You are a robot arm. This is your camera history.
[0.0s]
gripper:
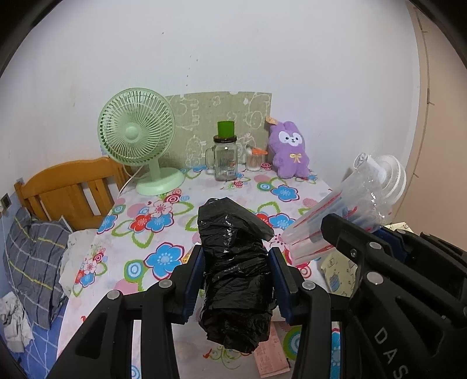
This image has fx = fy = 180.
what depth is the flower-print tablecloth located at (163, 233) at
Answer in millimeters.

385

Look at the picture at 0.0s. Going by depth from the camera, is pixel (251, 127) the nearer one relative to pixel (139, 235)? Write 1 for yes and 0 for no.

0

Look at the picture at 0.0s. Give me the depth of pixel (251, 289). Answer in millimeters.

91

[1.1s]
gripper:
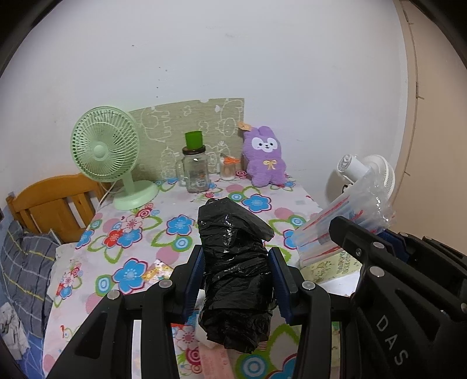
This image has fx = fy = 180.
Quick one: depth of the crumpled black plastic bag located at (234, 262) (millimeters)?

104

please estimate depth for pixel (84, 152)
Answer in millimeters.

330

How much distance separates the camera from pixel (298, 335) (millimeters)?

208

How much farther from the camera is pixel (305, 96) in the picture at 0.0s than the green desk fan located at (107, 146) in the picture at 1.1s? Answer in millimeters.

234

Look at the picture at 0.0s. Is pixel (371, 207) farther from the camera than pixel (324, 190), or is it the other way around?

pixel (324, 190)

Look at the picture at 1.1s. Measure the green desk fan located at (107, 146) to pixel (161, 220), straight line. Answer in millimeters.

246

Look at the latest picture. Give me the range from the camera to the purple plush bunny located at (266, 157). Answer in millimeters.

566

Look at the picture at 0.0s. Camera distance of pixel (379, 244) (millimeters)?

68

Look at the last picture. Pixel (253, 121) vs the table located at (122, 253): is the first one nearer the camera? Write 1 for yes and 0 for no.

0

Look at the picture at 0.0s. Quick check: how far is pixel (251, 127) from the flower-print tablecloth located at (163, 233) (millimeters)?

488

